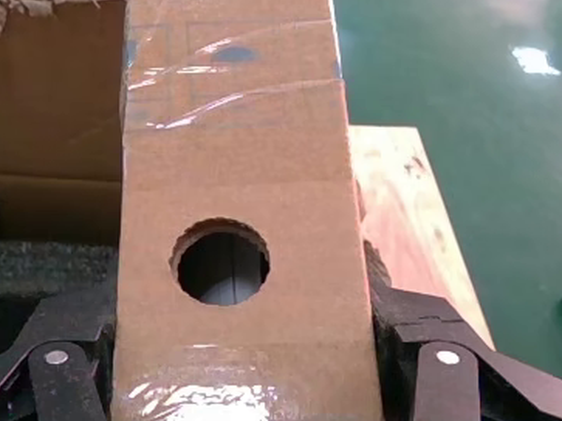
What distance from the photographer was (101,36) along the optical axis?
371 millimetres

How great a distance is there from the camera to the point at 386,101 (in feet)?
6.179

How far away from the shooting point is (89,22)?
36.3 cm

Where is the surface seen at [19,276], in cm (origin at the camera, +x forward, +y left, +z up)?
(40.0, 16.2, -4.0)

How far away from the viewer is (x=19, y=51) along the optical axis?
369 millimetres

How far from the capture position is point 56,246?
420mm

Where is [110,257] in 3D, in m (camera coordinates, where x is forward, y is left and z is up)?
(0.425, 0.110, -0.031)

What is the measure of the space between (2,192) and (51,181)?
1.37 inches

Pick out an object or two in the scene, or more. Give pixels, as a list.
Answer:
- small flat brown cardboard box (234, 270)

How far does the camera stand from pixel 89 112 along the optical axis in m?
0.411

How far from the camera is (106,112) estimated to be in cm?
41.3

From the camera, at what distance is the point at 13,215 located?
0.460 metres
